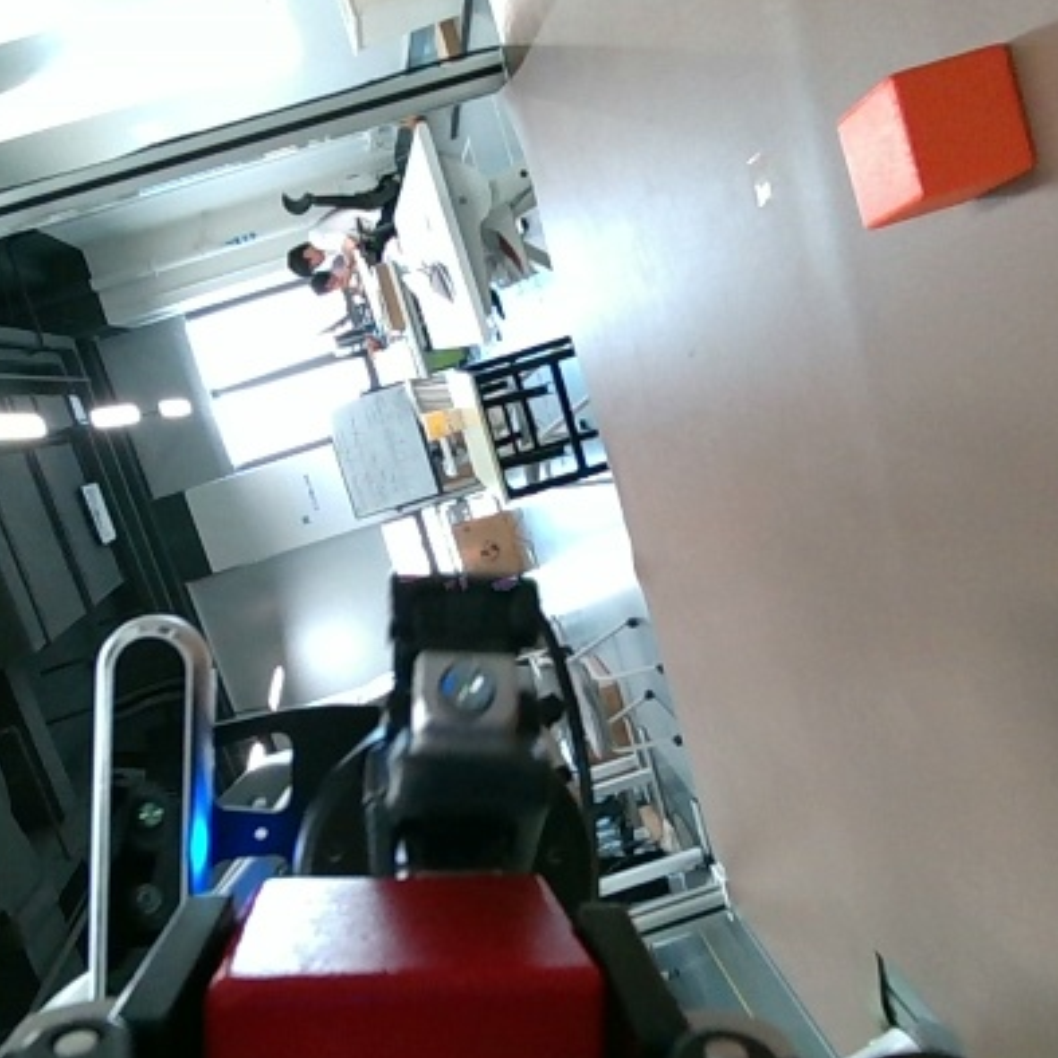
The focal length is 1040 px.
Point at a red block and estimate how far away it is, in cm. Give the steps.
Pixel: (938, 135)
Opposite edges: (916, 67), (955, 203)
Size in pixels = √((955 − 916)² + (203 − 67)²) = 141 px
Real size ≈ 5.2 cm
Depth = focal length × real size / size in pixels = 1040 × 5.2 / 141 = 38.4 cm
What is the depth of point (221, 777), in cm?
26.6
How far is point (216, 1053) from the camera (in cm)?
12.3
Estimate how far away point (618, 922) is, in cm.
14.6
